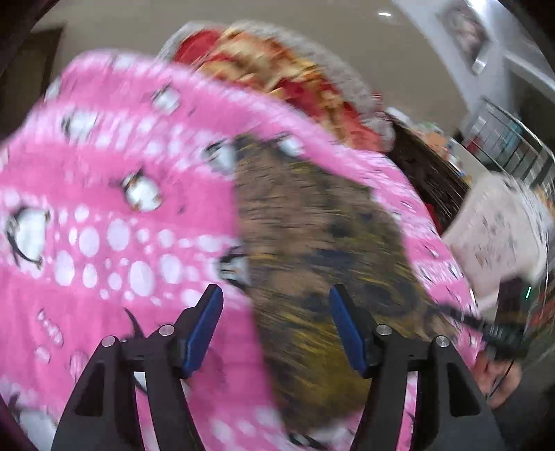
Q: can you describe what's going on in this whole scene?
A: a dark brownish patterned piece of fabric is lying on a pink blanket printed with penguins and white spots. two black gripper fingers reach in from the bottom, and there's a reddish-orange patterned fabric at the back. part of a person's hand shows at the right edge.
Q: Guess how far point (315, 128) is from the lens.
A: I'd estimate 44.7 centimeters.
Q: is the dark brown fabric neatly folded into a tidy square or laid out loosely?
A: it's laid out loosely, with an uneven outline.
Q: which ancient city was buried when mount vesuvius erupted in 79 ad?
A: pompeii was buried by the eruption, along with nearby herculaneum.
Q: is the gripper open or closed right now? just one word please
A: open
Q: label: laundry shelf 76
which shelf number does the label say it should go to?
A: shelf 76
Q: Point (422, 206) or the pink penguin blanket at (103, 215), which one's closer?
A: The pink penguin blanket at (103, 215) is the nearer one.
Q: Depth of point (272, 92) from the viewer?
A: About 41.1 centimeters from the camera.
